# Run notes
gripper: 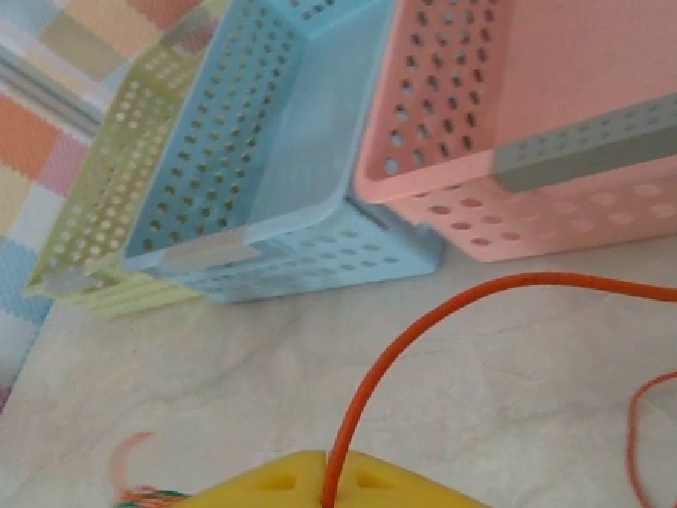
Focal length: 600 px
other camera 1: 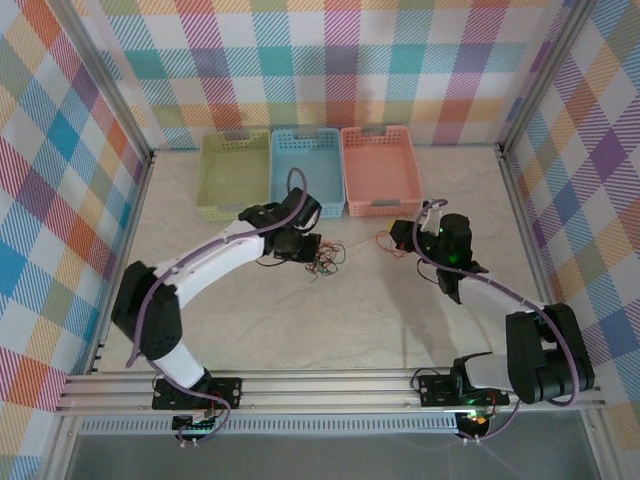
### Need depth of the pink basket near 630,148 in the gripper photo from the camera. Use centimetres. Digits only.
17.0

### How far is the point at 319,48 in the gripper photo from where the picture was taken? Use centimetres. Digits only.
52.1

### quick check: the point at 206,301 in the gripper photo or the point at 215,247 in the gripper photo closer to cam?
point at 215,247 in the gripper photo

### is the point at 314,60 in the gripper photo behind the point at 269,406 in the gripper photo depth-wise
Yes.

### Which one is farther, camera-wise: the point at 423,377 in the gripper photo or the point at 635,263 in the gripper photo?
point at 423,377 in the gripper photo

